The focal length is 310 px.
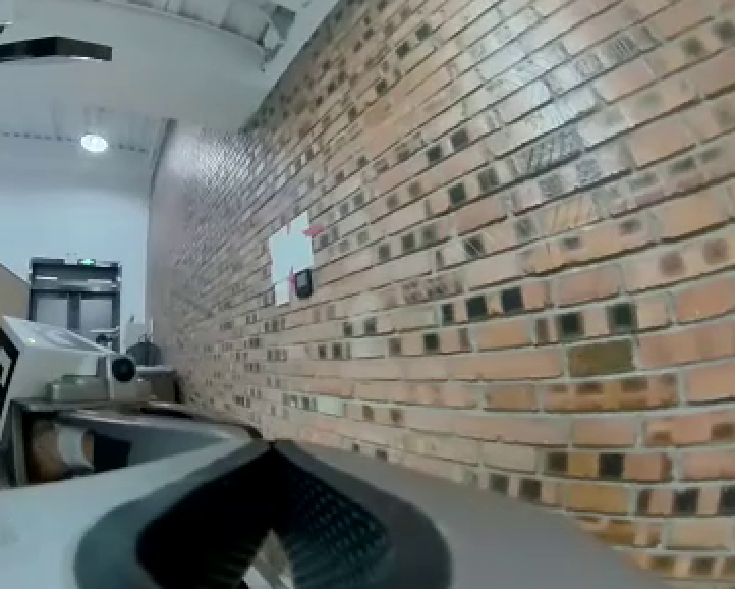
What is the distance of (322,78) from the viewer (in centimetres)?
103.7

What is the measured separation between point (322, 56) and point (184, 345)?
2368 millimetres

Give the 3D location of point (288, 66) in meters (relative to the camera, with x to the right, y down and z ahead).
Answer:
(-0.309, -1.078, 1.218)

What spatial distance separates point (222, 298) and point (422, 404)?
1362 millimetres

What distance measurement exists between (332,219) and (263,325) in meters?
0.59

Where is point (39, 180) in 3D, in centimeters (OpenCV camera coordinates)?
(-551.5, -209.6, 317.6)

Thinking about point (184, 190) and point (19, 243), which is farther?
point (19, 243)

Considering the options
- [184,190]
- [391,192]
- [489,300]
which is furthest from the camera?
[184,190]

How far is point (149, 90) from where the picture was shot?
1.16 m

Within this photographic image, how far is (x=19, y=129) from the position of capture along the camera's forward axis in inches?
106.60

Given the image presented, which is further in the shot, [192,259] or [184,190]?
[184,190]

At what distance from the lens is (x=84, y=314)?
3.65 metres

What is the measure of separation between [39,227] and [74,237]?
0.69m

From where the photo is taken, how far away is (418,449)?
72.9 cm

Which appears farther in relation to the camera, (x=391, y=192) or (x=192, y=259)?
(x=192, y=259)

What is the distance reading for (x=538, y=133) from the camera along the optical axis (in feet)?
1.85

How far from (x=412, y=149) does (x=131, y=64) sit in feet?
4.72

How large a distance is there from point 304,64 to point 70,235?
5262mm

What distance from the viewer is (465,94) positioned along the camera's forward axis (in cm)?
66.4

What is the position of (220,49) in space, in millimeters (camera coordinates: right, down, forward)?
(-681, -1310, 1232)

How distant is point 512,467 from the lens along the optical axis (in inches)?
22.68

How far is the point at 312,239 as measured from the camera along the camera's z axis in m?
1.06

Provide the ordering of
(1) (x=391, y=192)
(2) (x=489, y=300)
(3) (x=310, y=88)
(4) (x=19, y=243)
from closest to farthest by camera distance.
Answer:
(2) (x=489, y=300), (1) (x=391, y=192), (3) (x=310, y=88), (4) (x=19, y=243)
